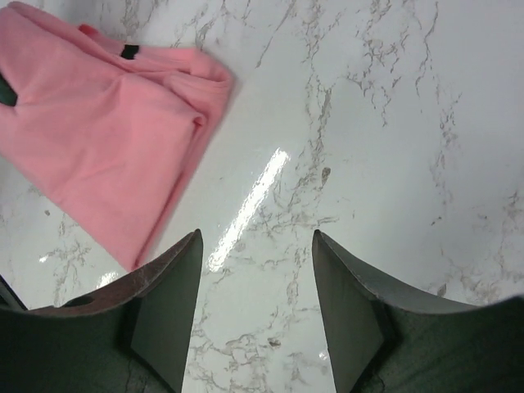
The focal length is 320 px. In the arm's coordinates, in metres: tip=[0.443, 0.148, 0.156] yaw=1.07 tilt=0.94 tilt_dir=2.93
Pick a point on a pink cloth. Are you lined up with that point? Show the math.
Pink cloth: at (108, 131)
Spot straight below the gripper: (316, 223)
Error right in the picture: about -0.207 m
Error up in the picture: about 0.092 m
Picture right, in the arm's axes = (cos(yaw), sin(yaw)) = (cos(1.07), sin(1.07)) = (0.480, 0.877)
Picture up, in the arm's axes = (-sin(yaw), cos(yaw)) = (-0.877, 0.480)
Move = error right * picture right + error up * picture up = -0.207 * (0.480, 0.877) + 0.092 * (-0.877, 0.480) = (-0.180, -0.137) m
Target = tip + move = (0.443, 0.148) + (-0.180, -0.137) = (0.263, 0.011) m
Length of the move = sqrt((-0.180)^2 + (-0.137)^2) = 0.226 m
Lined up (within 0.02 m)? 0.226 >= 0.02, so no
